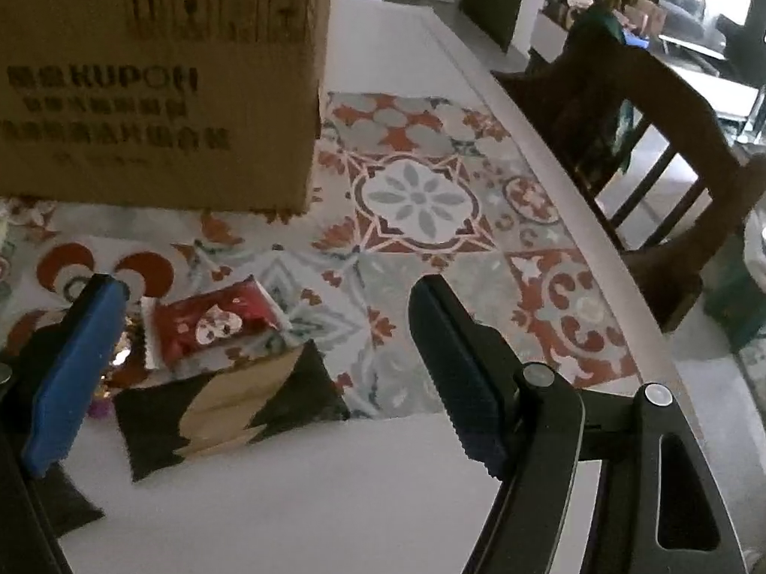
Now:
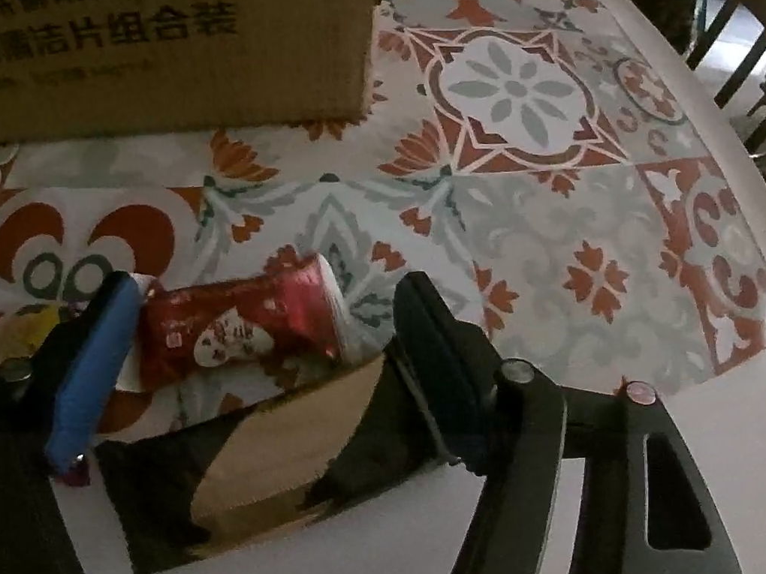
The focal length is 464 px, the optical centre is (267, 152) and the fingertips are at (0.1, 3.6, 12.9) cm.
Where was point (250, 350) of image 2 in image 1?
[227, 330]
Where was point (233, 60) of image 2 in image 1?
[223, 167]
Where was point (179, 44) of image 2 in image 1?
[191, 151]
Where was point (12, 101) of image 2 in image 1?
[64, 170]
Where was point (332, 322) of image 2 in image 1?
[272, 326]
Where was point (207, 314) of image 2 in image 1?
[199, 312]
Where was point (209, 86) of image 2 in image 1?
[204, 182]
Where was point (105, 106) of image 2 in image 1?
[130, 185]
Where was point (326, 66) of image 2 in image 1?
[282, 178]
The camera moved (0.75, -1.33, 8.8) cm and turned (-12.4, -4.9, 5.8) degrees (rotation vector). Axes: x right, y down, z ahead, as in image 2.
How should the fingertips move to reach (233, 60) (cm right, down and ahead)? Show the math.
Match in image 1: (223, 167)
Lens distortion: small
Without the rotation = (223, 167) rotated by (12.4, 4.9, -5.8) degrees = (259, 68)
Disparity in x = 259 - 233 = 26 px
Pixels from centre = 259 - 267 = -8 px
Depth = (focal length * move right - pixels from centre * move ahead) / disparity = (464 * 0.75 - (-8) * 8.8) / 26 = (348 - (-70.4)) / 26 = 418.4 / 26 = 16.1 cm
Right of the camera = (x - centre x) * depth / focal length = (233 - 267) * 16.1 / 464 = -1.2 cm
Down from the camera = (y - centre y) * depth / focal length = (60 - 152) * 16.1 / 464 = -3.2 cm
Offset = (right, down, depth) - fingertips = (-1.2, -3.2, 16.1) - (0.1, 3.6, 12.9) = (-1.3, -6.8, 3.2) cm
Between the fingers? no
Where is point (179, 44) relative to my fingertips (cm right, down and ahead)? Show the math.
Match in image 1: (191, 151)
Lens distortion: small
Without the rotation = (191, 151) rotated by (12.4, 4.9, -5.8) degrees = (225, 55)
Disparity in x = 225 - 179 = 46 px
Pixels from centre = 225 - 267 = -42 px
Depth = (focal length * move right - pixels from centre * move ahead) / disparity = (464 * 0.75 - (-42) * 8.8) / 46 = (348 - (-369.6)) / 46 = 717.6 / 46 = 15.6 cm
Right of the camera = (x - centre x) * depth / focal length = (179 - 267) * 15.6 / 464 = -3.0 cm
Down from the camera = (y - centre y) * depth / focal length = (44 - 152) * 15.6 / 464 = -3.6 cm
Offset = (right, down, depth) - fingertips = (-3.0, -3.6, 15.6) - (0.1, 3.6, 12.9) = (-3.1, -7.2, 2.7) cm
Between the fingers? no
